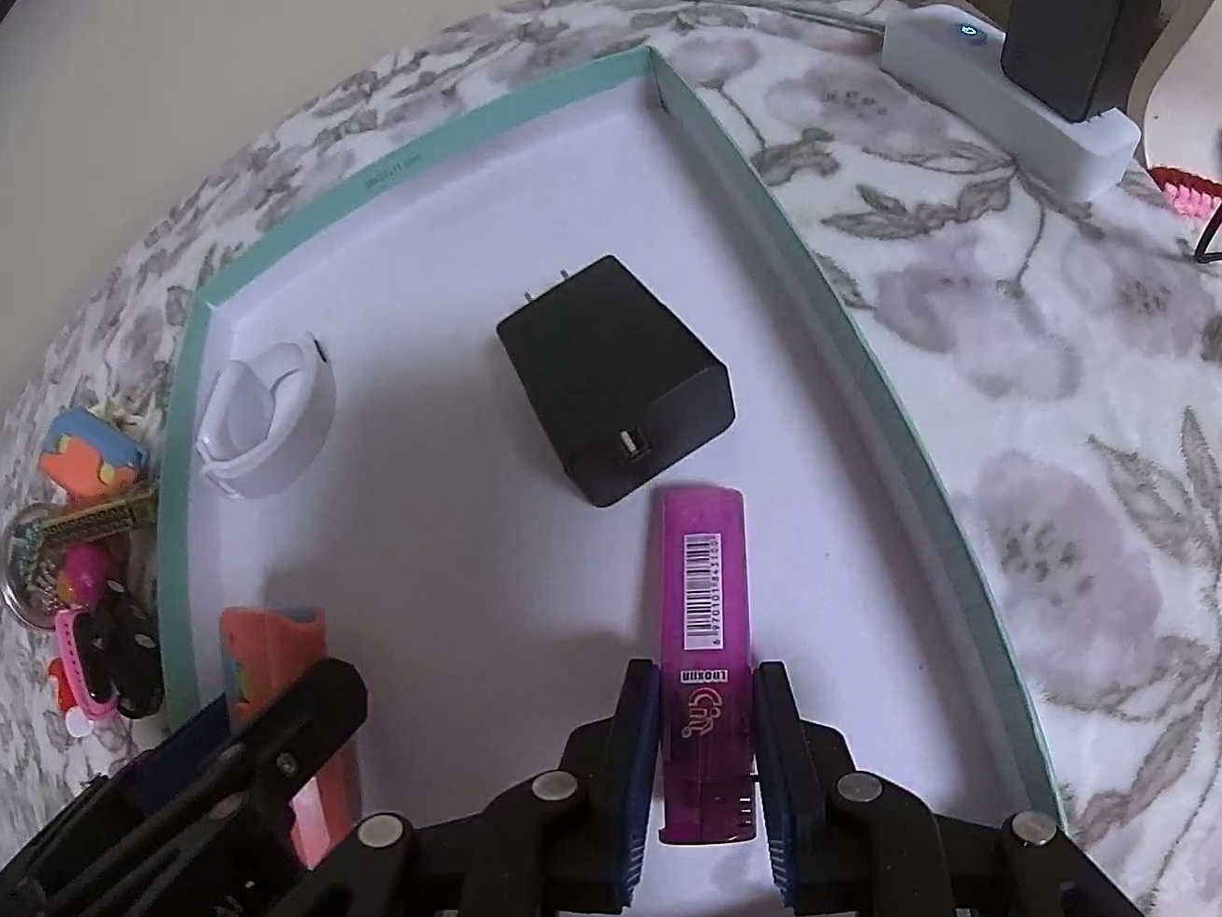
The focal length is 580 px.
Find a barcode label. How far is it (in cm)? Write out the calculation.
Pixel: (700, 548)
Opposite edges: (703, 534), (703, 650)
Apparent span = 650 - 534 = 116 px
Real span ~ 2.6 cm
Distance from the camera = focal length * real span / apparent span = 580 * 2.6 / 116 = 13.0 cm
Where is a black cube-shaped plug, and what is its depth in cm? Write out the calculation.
Pixel: (628, 391)
Opposite edges: (540, 423), (687, 327)
Apparent span = sqrt((687 - 540)**2 + (423 - 327)**2) = 176 px
Real span ~ 4.0 cm
Distance from the camera = focal length * real span / apparent span = 580 * 4.0 / 176 = 13.2 cm
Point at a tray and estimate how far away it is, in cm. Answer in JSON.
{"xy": [488, 603], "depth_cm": 14.7}
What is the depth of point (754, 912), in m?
0.119
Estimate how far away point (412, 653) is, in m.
0.146
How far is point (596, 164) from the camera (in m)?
0.187
